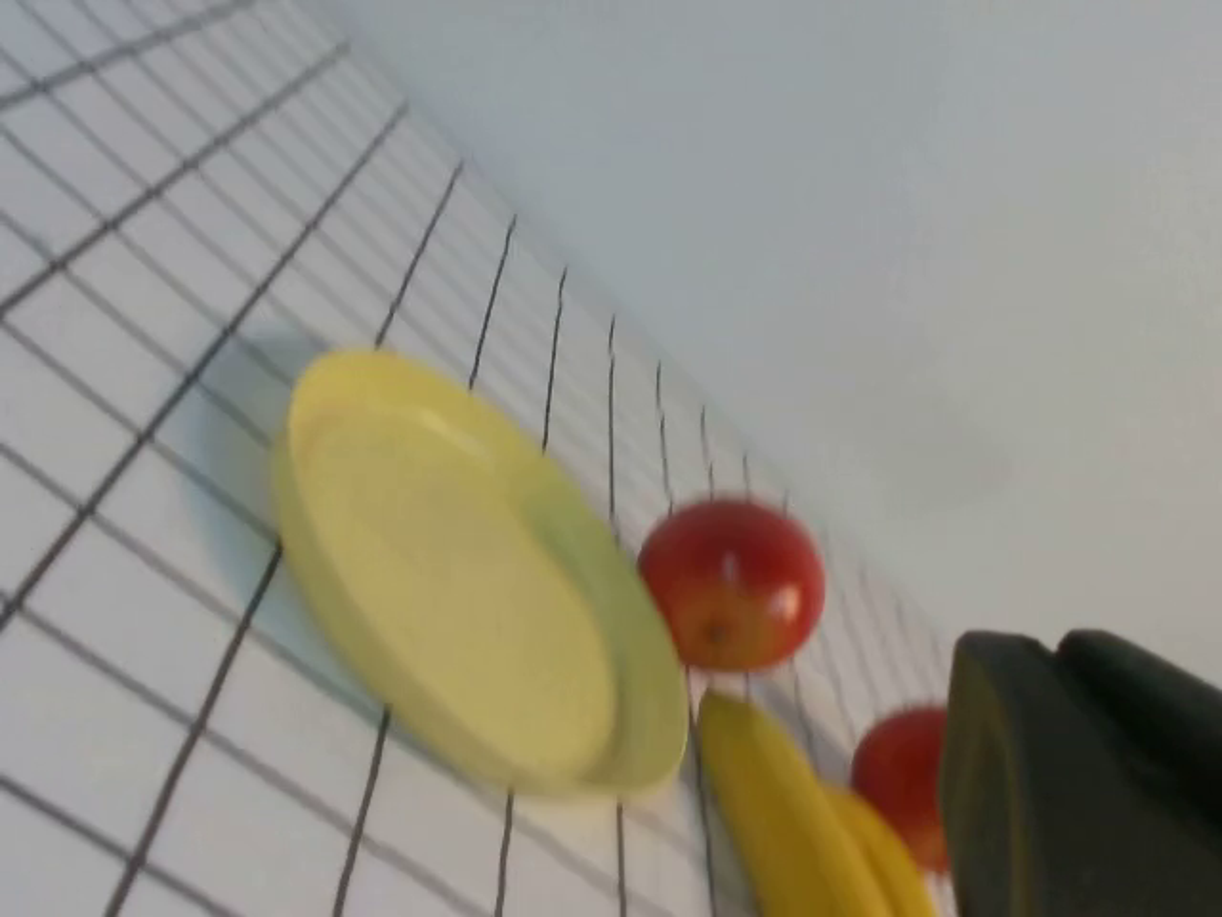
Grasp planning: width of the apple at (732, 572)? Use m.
0.066
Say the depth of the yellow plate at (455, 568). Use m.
0.390
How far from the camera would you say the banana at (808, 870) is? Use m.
0.391
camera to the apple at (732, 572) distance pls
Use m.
0.448
